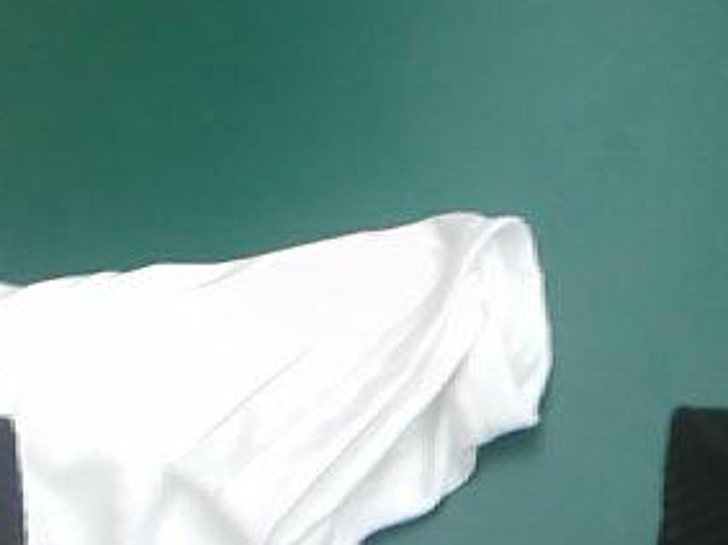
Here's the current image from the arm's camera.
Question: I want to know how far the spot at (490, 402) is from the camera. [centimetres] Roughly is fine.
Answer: 34 cm

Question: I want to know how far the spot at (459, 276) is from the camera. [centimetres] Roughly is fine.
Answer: 35 cm

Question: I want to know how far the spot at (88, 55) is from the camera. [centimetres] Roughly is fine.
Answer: 39 cm

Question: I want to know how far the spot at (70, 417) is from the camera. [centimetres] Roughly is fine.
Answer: 35 cm

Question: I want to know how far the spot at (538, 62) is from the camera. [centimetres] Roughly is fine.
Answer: 37 cm

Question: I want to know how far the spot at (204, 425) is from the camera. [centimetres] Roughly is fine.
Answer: 35 cm

